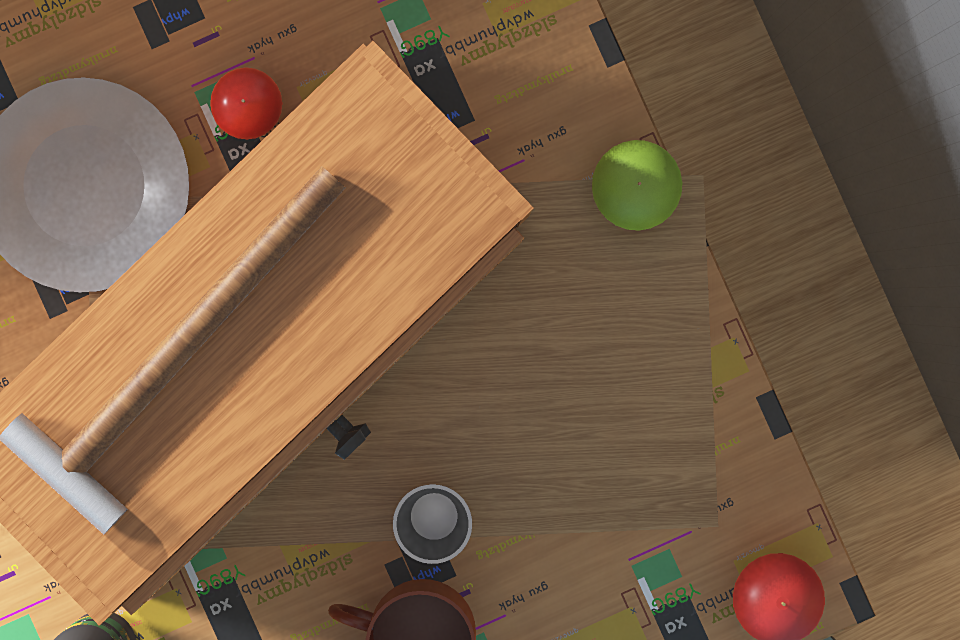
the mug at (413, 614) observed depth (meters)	2.64
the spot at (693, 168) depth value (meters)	3.53
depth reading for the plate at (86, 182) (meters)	2.64
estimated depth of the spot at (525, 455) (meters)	2.65
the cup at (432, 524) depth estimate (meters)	2.64
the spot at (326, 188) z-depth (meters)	2.37
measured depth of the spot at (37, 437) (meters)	2.37
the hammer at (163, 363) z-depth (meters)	2.37
